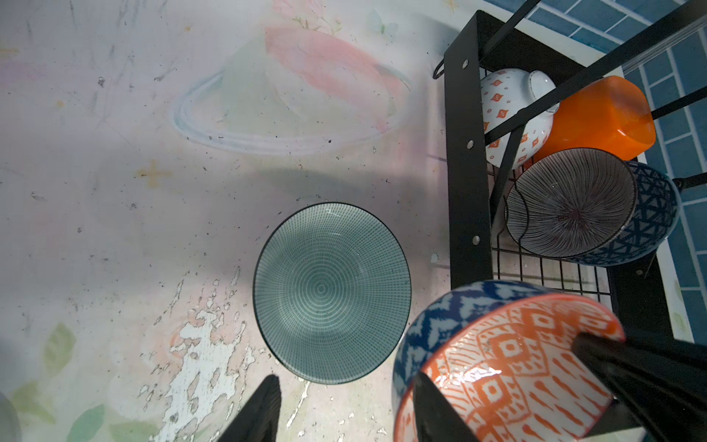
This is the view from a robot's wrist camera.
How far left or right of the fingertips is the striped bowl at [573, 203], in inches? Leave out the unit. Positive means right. +11.0
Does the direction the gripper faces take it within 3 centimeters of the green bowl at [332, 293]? No
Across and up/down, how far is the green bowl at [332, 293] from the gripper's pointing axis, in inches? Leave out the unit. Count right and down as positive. [-0.3, +1.8]
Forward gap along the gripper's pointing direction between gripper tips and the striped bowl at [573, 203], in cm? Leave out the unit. 22.2
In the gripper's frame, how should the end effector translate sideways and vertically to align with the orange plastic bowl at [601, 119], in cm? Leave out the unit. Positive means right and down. [+29.6, -7.8]
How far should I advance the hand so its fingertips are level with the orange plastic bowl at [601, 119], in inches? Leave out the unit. 9.7
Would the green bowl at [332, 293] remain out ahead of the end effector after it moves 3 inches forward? Yes
